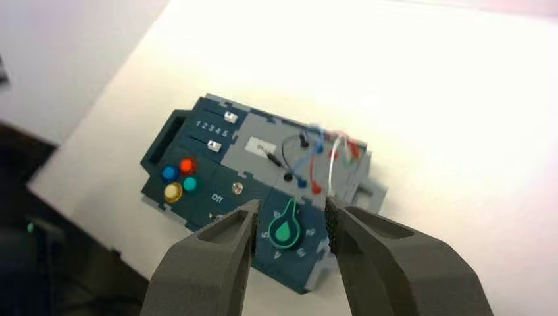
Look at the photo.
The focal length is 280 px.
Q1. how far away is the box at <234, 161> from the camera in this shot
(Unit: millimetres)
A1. 443 millimetres

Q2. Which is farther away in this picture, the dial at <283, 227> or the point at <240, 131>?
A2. The point at <240, 131>

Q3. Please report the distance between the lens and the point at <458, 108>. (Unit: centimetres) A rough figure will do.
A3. 47 centimetres

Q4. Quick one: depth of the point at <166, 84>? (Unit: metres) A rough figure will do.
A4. 0.68 metres

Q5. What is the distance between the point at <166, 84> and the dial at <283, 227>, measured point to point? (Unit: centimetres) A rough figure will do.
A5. 50 centimetres

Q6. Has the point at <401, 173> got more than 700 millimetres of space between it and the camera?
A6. No

